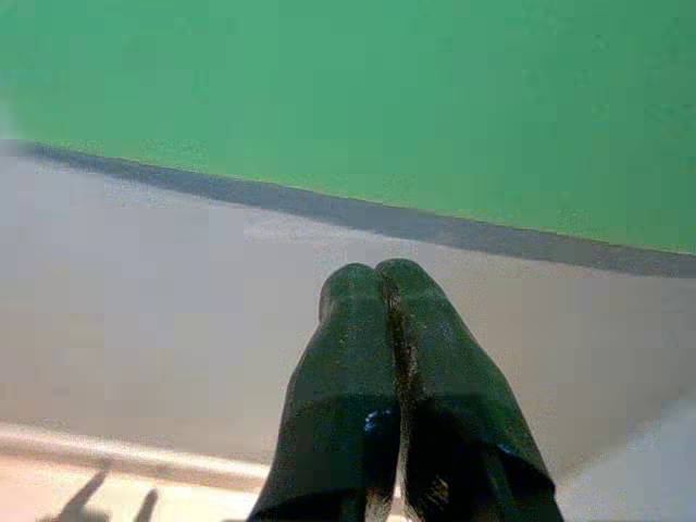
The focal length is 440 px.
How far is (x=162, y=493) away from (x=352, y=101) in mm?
700

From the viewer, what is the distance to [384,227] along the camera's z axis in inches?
12.07

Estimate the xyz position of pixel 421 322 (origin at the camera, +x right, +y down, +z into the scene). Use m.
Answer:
(0.012, 0.011, 0.071)

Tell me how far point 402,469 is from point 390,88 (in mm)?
205

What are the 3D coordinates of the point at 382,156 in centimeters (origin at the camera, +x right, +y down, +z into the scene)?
(2.0, -5.9, 26.3)

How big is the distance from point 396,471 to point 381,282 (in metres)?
0.04

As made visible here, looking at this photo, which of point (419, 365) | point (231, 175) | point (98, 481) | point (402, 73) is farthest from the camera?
point (98, 481)

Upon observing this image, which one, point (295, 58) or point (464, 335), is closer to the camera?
point (464, 335)

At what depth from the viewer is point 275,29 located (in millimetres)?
219

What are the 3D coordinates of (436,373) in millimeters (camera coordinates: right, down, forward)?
(12, 17, 62)

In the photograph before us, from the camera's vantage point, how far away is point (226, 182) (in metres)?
0.29

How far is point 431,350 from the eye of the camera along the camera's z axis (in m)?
0.07

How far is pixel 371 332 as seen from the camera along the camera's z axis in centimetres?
6.8

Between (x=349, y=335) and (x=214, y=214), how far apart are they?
0.27 metres

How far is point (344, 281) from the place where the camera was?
84 millimetres

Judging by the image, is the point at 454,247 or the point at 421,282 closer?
the point at 421,282

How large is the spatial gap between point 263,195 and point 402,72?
0.12m

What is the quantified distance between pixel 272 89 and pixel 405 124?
0.248ft

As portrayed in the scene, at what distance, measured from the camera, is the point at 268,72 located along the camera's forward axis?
9.26 inches

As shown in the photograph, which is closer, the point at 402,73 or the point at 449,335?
the point at 449,335

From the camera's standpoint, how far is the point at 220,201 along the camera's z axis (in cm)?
30.6

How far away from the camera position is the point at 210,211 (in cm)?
31.4

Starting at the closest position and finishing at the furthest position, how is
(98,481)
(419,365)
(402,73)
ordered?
(419,365)
(402,73)
(98,481)
